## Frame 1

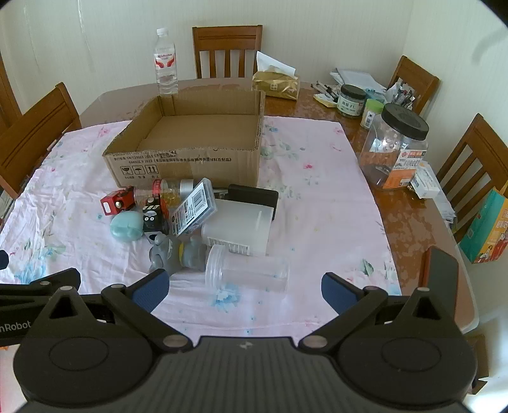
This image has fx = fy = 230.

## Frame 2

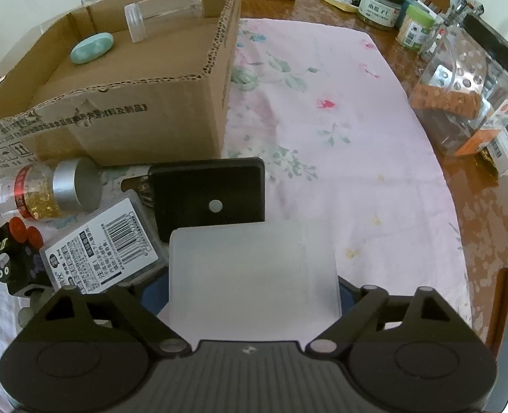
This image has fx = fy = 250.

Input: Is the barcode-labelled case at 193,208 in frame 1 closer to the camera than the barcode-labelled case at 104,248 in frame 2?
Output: no
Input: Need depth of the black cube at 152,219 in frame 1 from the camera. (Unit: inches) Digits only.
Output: 11.1
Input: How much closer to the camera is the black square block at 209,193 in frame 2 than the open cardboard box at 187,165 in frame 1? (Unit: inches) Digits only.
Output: 7.6
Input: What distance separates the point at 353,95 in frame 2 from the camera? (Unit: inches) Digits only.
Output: 9.0
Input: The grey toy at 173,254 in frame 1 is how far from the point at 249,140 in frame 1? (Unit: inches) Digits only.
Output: 10.5
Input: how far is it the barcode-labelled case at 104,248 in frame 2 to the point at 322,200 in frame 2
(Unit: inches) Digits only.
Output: 6.0
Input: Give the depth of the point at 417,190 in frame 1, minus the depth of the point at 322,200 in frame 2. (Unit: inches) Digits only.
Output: 7.4
